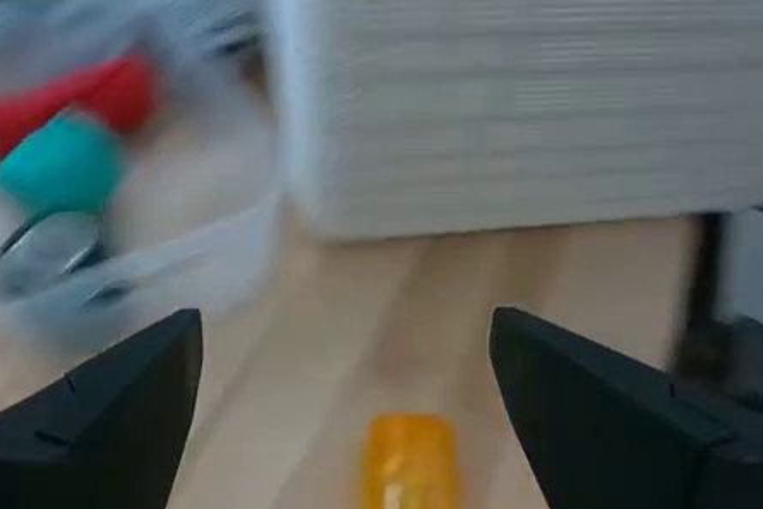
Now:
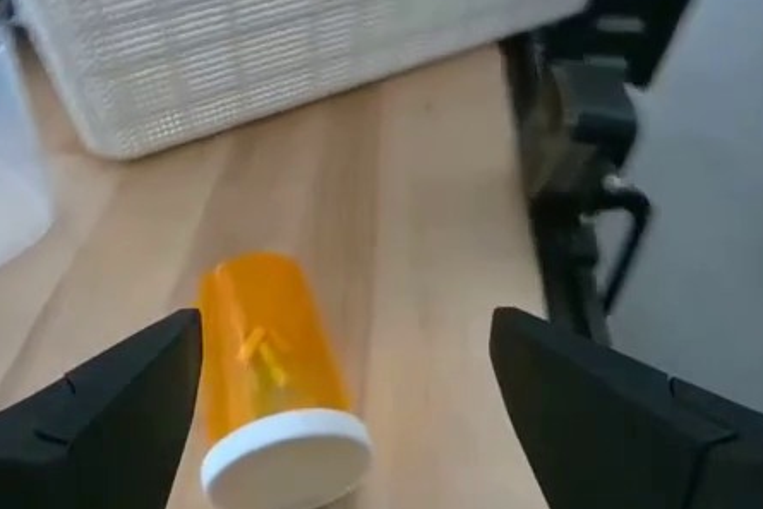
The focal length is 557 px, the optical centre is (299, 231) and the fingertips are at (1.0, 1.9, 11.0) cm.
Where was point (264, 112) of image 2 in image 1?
[456, 230]
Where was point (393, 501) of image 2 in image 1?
out of view
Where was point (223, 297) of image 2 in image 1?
[392, 442]
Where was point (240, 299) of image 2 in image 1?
[403, 448]
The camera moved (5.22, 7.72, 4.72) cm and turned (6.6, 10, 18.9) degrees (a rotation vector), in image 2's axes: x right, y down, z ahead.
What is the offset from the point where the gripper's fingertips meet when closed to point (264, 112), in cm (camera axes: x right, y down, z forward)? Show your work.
Same point in image 1: (456, 230)
Lens distortion: small
Without the rotation = (456, 230) rotated by (-6.6, -10, -18.9) degrees = (359, 259)
Shift in y = 259 - 112 = 147 px
Pixels from centre = 259 - 231 = 28 px
Depth = (focal length × move down - pixels from centre × move ahead) / shift = (557 × 7.72 - 28 × 4.72) / 147 = (4300.04 - 132.16) / 147 = 4167.88 / 147 = 28.4 cm
Right of the camera = (x - centre x) × depth / focal length = (264 - 299) × 28.4 / 557 = -1.8 cm
Down from the camera = (y - centre y) × depth / focal length = (112 - 231) × 28.4 / 557 = -6.1 cm
Offset = (right, down, depth) - fingertips = (-1.8, -6.1, 28.4) - (1.0, 1.9, 11.0) = (-2.8, -8.0, 17.4) cm
Between the fingers? no
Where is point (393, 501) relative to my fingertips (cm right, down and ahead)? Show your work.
Same point in image 1: out of view, so can't triangulate
Depth ≈ 16.0 cm
Right of the camera = (x - centre x) × depth / focal length = (393 - 299) × 16.0 / 557 = 2.7 cm
Down from the camera = (y - centre y) × depth / focal length = (501 - 231) × 16.0 / 557 = 7.8 cm
Offset = (right, down, depth) - fingertips = (2.7, 7.8, 16.0) - (1.0, 1.9, 11.0) = (1.7, 5.9, 5.0) cm
Between the fingers? no
